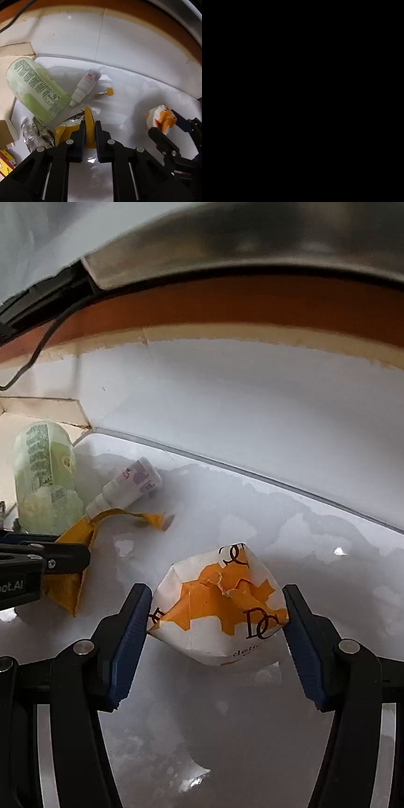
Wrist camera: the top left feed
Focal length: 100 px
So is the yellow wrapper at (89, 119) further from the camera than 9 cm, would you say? yes
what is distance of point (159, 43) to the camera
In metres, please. Close to 0.121 m.
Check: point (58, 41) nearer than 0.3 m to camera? yes
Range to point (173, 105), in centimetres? 19.5 cm from the camera.
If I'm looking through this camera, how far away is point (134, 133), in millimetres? Close to 160 mm.
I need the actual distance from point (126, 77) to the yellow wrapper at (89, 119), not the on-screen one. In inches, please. It comes to 4.8 in.
